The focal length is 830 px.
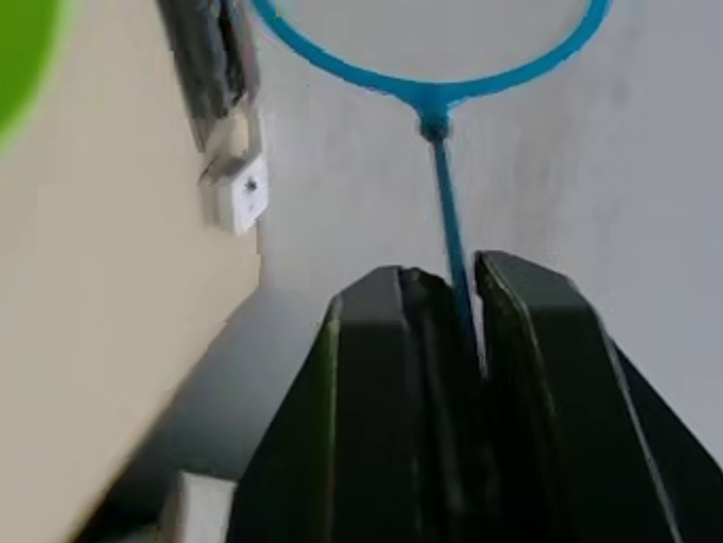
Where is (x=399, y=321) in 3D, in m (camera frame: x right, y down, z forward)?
(0.003, 0.004, 0.076)

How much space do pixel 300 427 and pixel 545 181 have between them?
0.51 metres

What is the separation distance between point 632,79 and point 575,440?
1.566 feet

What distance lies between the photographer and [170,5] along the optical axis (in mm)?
434

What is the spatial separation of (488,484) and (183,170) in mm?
459

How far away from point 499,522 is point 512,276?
0.02 meters

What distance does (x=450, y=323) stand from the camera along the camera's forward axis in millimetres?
83

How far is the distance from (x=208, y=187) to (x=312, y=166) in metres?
0.09

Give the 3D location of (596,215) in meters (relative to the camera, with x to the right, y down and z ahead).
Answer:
(0.162, -0.039, 0.568)

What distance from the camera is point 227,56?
47.9 centimetres

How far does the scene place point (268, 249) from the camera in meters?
0.66

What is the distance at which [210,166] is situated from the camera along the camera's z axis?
54.4cm

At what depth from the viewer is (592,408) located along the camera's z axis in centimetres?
6.5

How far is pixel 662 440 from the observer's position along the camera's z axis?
6.6cm

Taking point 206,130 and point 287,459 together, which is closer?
point 287,459

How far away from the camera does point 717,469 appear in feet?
0.21

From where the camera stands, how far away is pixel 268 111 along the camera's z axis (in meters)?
0.58

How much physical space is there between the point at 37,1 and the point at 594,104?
0.39 meters

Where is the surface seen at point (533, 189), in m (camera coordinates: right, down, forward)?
(0.116, -0.055, 0.557)
